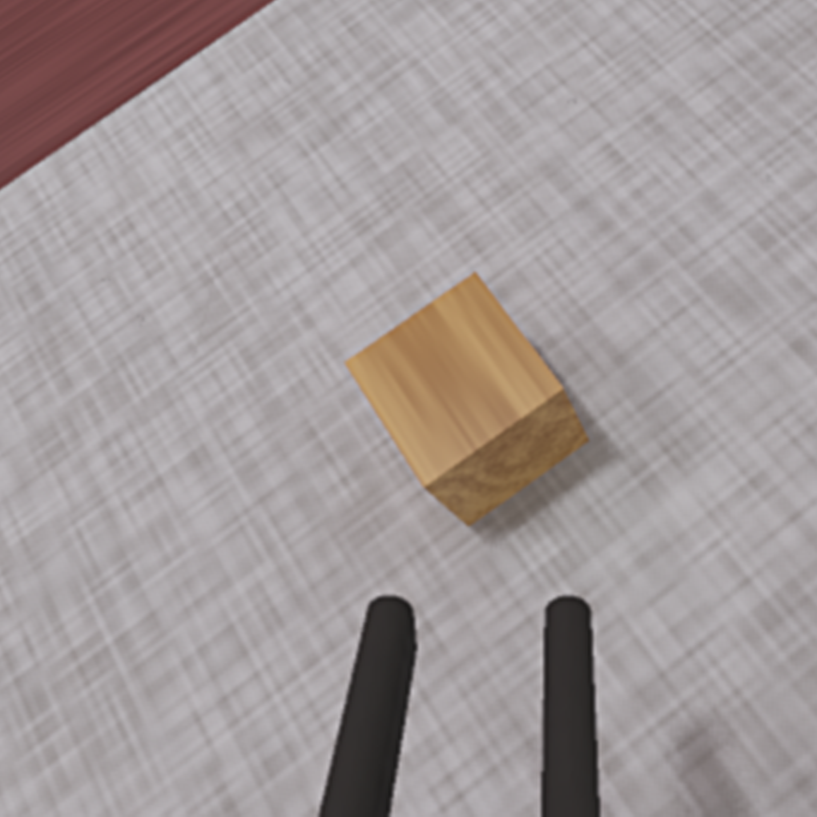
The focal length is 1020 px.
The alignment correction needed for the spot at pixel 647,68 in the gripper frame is 1.2 inches right and 1.6 inches up.
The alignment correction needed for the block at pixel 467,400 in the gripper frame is 0.2 inches left and 0.2 inches up.
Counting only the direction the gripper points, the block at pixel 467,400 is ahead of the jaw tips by 2.0 inches.
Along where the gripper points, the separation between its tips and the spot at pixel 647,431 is 2.6 inches.
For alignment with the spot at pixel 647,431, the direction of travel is right.
